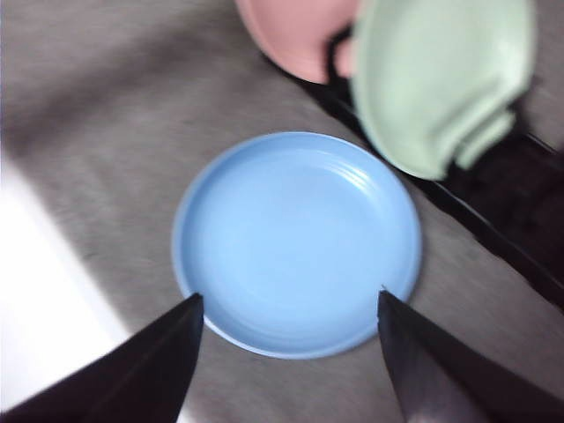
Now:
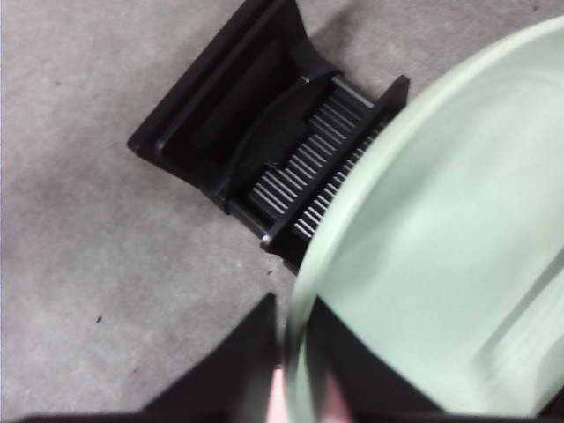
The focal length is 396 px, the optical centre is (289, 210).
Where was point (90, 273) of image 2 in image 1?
[188, 98]
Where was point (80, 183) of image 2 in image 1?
[190, 53]
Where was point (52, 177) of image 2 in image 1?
[172, 47]
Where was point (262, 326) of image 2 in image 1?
on the gripper
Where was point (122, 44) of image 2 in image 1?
out of view
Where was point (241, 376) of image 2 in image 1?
on the gripper
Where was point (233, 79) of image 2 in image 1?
out of view
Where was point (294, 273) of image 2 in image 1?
[323, 108]
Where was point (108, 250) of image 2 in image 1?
[203, 87]
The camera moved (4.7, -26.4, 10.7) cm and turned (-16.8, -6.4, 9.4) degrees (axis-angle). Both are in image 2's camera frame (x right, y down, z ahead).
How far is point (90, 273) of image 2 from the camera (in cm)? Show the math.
In image 1: (188, 98)
Lens distortion: small
With the camera's turn undone = (188, 98) rotated by (16.8, 6.4, -9.4) degrees = (195, -20)
Disparity in y = -20 - 273 = -293 px
Pixels from centre = -20 - 210 = -230 px
Depth = (focal length * move down - pixels from centre * move ahead) / disparity = (396 * (-26.4) - (-230) * 10.7) / (-293) = (-10454.4 - (-2461)) / (-293) = -7993.4 / (-293) = 27.3 cm
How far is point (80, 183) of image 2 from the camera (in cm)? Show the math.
In image 1: (190, 53)
Lens distortion: small
With the camera's turn undone = (190, 53) rotated by (16.8, 6.4, -9.4) degrees = (185, -77)
Disparity in y = -77 - 183 = -260 px
Pixels from centre = -77 - 210 = -287 px
Depth = (focal length * move down - pixels from centre * move ahead) / disparity = (396 * (-26.4) - (-287) * 10.7) / (-260) = (-10454.4 - (-3070.9)) / (-260) = -7383.5 / (-260) = 28.4 cm
